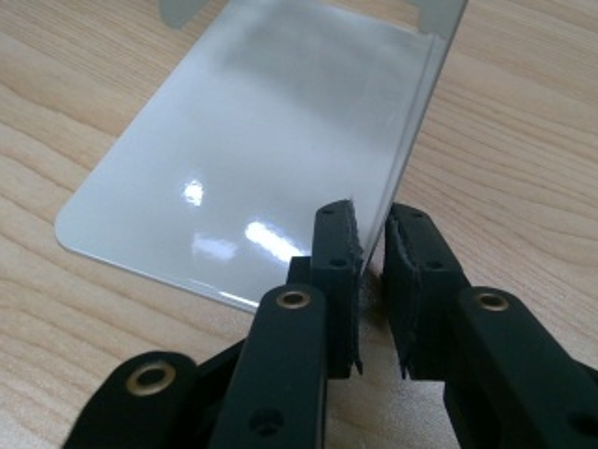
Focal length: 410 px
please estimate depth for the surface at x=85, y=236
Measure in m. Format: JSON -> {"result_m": 0.117}
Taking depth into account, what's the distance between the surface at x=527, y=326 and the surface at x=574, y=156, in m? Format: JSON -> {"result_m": 0.109}
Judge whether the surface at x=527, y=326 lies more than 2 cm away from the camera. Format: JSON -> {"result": true}
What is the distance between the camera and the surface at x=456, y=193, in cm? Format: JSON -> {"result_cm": 12.7}
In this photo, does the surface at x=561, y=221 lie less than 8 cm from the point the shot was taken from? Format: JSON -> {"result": false}
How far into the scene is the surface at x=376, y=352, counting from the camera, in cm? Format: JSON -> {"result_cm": 10.2}
